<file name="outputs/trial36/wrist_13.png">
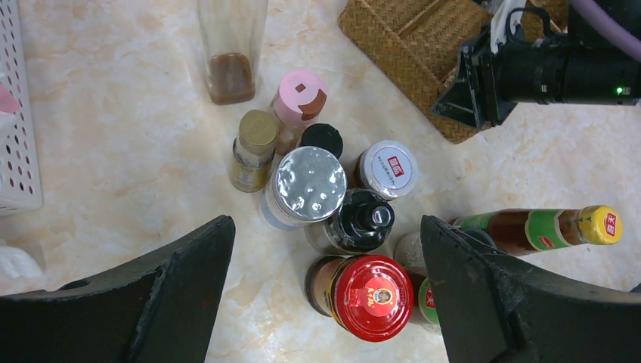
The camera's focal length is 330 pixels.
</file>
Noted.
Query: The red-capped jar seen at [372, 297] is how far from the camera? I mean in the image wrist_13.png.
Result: 254 millimeters
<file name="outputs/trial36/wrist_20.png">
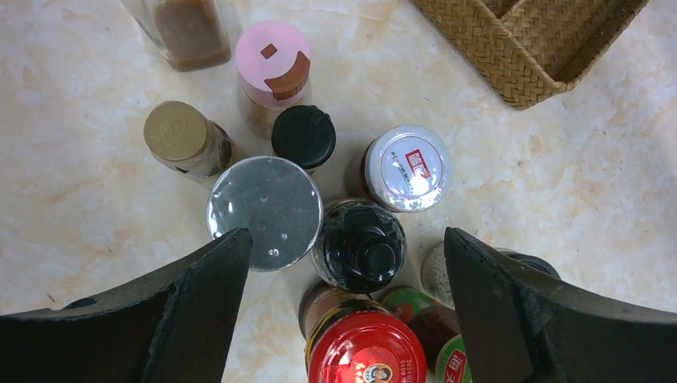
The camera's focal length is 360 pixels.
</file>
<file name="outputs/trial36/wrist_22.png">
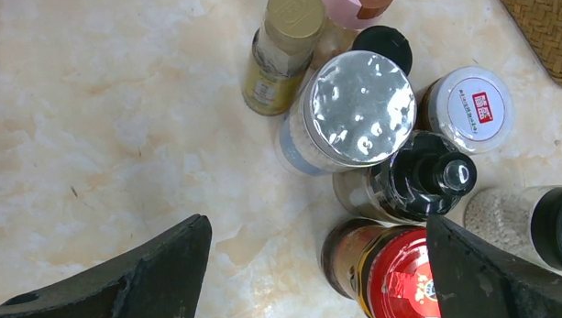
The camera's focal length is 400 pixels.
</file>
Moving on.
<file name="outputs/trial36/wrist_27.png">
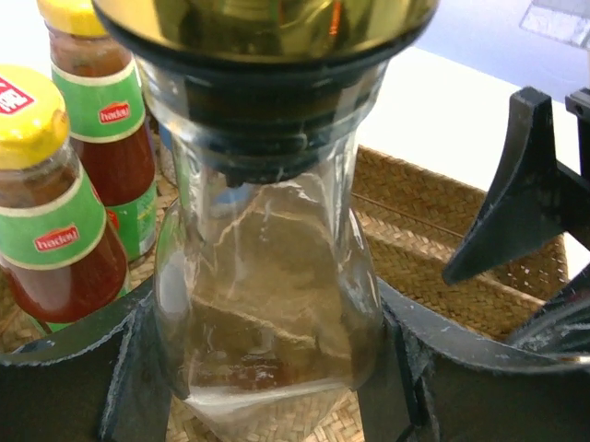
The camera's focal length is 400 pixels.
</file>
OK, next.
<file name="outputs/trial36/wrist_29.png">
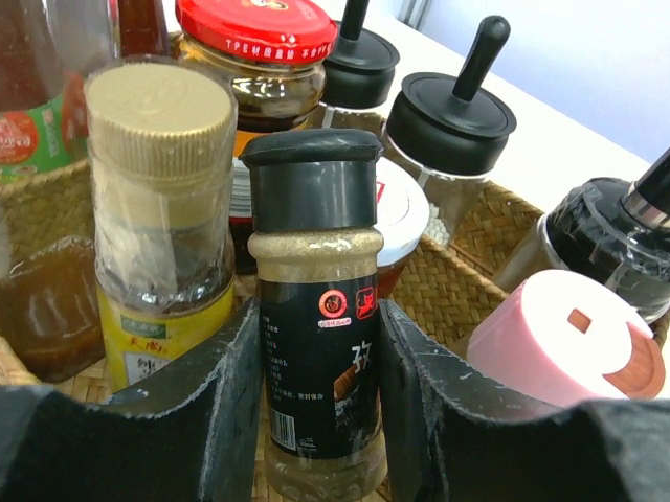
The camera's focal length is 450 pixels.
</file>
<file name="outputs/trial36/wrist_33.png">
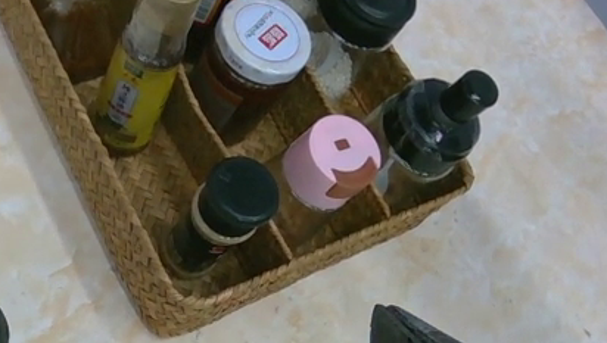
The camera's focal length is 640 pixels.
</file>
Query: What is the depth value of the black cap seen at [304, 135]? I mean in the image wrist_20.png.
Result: 224 millimeters
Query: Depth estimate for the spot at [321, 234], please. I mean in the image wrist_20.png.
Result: 223 millimeters
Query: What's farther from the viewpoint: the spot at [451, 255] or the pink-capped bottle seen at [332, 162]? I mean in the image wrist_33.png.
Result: The spot at [451, 255]
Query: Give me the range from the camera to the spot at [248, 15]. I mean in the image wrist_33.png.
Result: 410 millimeters
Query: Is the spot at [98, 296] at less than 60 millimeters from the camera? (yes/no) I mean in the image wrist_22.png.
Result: No
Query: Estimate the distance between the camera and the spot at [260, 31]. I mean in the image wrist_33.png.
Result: 409 millimeters
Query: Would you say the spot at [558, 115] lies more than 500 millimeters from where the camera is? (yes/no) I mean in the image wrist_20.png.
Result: No
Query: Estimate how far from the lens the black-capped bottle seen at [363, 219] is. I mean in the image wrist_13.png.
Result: 276 millimeters
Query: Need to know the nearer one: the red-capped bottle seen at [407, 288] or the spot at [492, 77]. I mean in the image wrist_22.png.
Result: The red-capped bottle seen at [407, 288]
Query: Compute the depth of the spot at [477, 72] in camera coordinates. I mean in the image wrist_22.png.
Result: 263 millimeters
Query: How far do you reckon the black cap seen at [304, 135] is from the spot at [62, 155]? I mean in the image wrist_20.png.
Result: 220 millimeters
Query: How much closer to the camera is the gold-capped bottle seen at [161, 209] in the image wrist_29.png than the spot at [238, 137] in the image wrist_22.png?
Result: 245 millimeters
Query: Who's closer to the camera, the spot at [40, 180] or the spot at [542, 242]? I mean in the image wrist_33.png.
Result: The spot at [40, 180]
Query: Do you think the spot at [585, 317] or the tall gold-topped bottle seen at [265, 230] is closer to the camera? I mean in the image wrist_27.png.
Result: The tall gold-topped bottle seen at [265, 230]
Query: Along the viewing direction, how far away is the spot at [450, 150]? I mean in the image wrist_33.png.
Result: 420 millimeters
